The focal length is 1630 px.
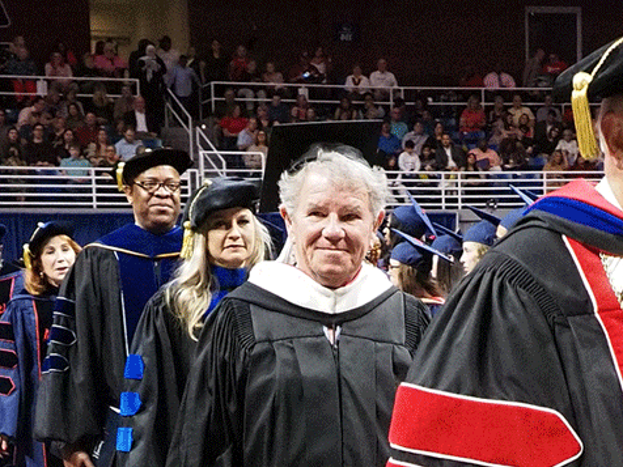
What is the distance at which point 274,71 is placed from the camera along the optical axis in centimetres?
2565

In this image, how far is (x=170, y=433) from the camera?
5.11 meters

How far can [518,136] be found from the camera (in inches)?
949

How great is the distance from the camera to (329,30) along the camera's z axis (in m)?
27.4

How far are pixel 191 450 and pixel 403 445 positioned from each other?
2.21 metres

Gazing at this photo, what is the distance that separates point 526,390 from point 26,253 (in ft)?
19.4

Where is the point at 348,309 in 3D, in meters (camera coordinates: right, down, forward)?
(0.10, 0.20, 4.36)

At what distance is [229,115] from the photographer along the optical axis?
948 inches

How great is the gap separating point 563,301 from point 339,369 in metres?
2.13

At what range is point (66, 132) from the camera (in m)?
22.0

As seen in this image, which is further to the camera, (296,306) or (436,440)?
(296,306)

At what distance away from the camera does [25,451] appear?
26.3 feet

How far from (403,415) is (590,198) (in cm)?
40

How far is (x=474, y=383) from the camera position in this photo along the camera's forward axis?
7.05 ft

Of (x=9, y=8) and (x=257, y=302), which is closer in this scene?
(x=257, y=302)

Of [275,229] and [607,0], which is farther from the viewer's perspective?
[607,0]

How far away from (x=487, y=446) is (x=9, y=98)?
22.8 m

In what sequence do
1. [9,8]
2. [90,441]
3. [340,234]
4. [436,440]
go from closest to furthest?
[436,440] < [340,234] < [90,441] < [9,8]

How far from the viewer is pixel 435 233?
8264 mm

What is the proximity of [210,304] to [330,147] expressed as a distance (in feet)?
2.67

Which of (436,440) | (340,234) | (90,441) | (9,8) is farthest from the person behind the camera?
(9,8)

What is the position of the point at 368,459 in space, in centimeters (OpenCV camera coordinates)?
(15, 58, 422)

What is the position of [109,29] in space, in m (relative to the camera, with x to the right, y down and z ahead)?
(-3.19, -3.30, 27.47)
